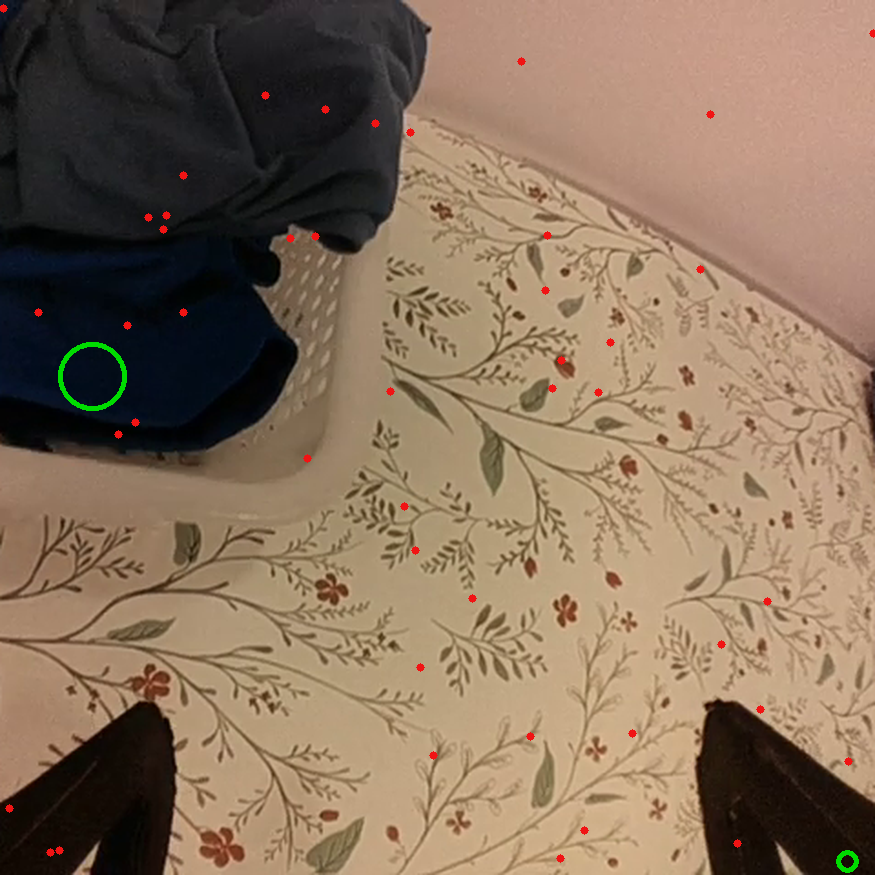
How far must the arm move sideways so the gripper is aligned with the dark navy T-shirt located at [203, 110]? Left: 0.09 metres
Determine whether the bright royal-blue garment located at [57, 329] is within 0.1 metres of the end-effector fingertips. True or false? False
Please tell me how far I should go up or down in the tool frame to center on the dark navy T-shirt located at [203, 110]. Up: 0.11 metres
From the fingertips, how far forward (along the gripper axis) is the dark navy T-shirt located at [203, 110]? About 0.17 metres
